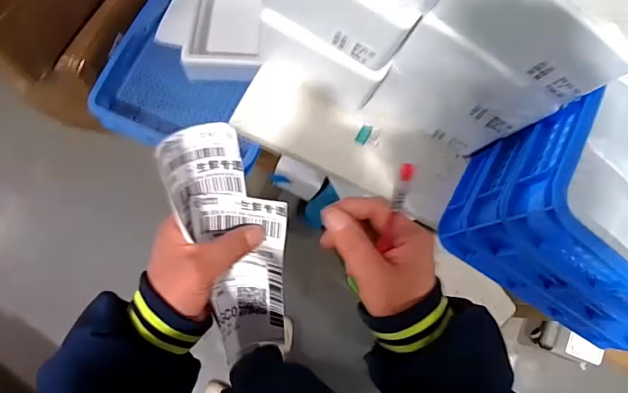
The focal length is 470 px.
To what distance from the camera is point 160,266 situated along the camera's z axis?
0.32m

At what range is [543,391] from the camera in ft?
4.65

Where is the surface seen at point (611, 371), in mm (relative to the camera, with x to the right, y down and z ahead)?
(1086, 634, 1369)

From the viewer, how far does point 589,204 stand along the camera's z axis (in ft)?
1.54

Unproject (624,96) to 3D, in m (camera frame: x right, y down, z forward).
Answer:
(0.411, -0.151, 0.520)

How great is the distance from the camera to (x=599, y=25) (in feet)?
1.09

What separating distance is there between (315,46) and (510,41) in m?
0.25

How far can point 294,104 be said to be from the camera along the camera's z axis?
0.64 meters

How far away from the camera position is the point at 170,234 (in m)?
0.33

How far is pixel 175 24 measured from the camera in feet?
3.35

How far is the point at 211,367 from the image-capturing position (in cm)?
125.6

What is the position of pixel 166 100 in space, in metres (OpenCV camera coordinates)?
(-0.357, -0.232, 1.064)

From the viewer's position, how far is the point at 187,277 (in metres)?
0.31
